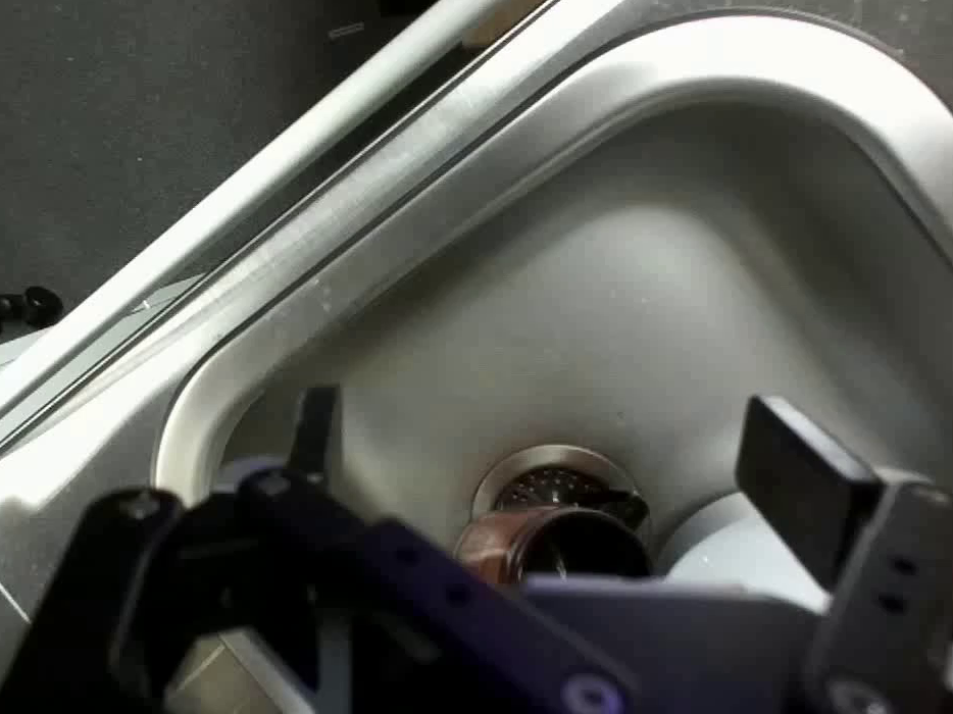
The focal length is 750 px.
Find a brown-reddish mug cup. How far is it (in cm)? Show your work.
Location: (546, 539)
Opposite edges: (456, 548), (638, 538)
Apparent size = √((638 − 456)² + (548 − 538)²) = 182 px
True size ≈ 11.9 cm
Distance = focal length × true size ÷ apparent size = 750 × 11.9 ÷ 182 = 49.0 cm
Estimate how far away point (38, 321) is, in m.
1.316
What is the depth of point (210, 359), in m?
0.354
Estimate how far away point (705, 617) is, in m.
0.091
